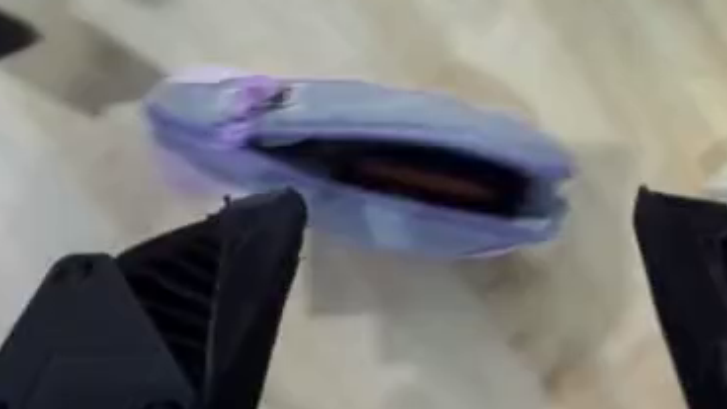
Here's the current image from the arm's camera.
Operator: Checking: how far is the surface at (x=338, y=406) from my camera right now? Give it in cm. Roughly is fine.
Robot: 44 cm.
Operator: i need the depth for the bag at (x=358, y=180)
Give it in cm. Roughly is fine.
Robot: 38 cm.
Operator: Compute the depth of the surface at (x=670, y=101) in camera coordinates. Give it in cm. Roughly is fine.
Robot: 43 cm.
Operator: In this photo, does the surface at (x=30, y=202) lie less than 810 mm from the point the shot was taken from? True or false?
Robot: True.
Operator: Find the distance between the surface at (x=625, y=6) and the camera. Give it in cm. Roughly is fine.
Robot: 42 cm.
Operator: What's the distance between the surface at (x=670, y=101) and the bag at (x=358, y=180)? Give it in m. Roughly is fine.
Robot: 0.21 m.
